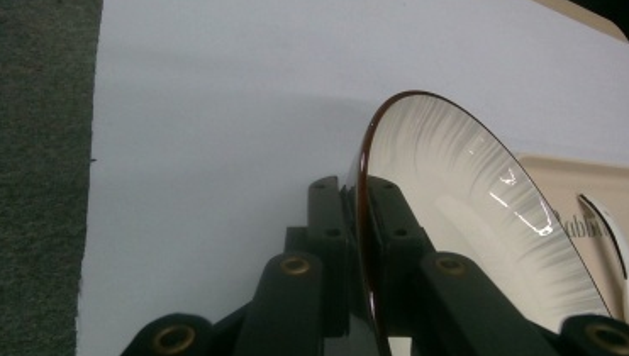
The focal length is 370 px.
If you measured from the camera, would the spot at (587, 58) or the spot at (170, 165) be closer?
a. the spot at (587, 58)
b. the spot at (170, 165)
Answer:
b.
Let me know how far beyond the spot at (300, 236) the spot at (85, 265) sits along the viewing direction.
a. 16 mm
b. 73 mm
c. 34 mm
d. 8 mm
Answer:
c.
Could you estimate how far the spot at (138, 299) is from the camera?
a. 67 mm
b. 125 mm
c. 231 mm
Answer:
b.
Please determine how far apart the spot at (300, 236) and the spot at (278, 36) are.
a. 46 mm
b. 25 mm
c. 85 mm
d. 158 mm
Answer:
d.
how far is the spot at (138, 299) from the spot at (314, 199) in real life
a. 144 mm
b. 74 mm
Answer:
b.
Is the spot at (278, 36) further away from the camera than the spot at (314, 199)?
a. Yes
b. No
Answer:
a.
Can you measure the spot at (587, 58) to the spot at (170, 165)?
a. 113 mm
b. 509 mm
c. 239 mm
d. 1081 mm
Answer:
b.
